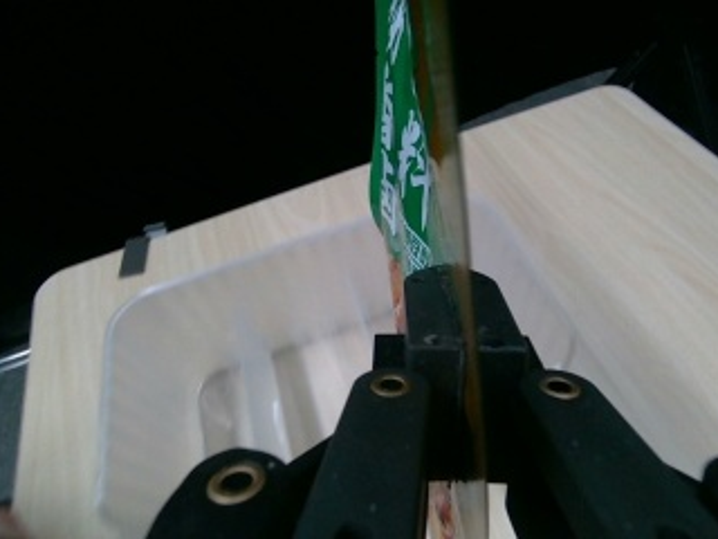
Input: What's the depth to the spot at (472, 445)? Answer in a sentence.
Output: The depth of the spot at (472, 445) is 76mm.
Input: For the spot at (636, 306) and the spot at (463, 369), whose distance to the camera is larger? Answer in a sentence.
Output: Seen from the camera, of the spot at (636, 306) and the spot at (463, 369) the further one is the spot at (636, 306).
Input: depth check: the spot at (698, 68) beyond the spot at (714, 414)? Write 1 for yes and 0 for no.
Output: 1
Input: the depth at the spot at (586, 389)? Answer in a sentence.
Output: From where the picture was taken, the spot at (586, 389) is about 67mm away.
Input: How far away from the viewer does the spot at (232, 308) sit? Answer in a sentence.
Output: The spot at (232, 308) sits 325mm from the camera.
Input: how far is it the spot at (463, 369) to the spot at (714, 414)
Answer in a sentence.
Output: The segment joining the spot at (463, 369) and the spot at (714, 414) has a length of 301mm.
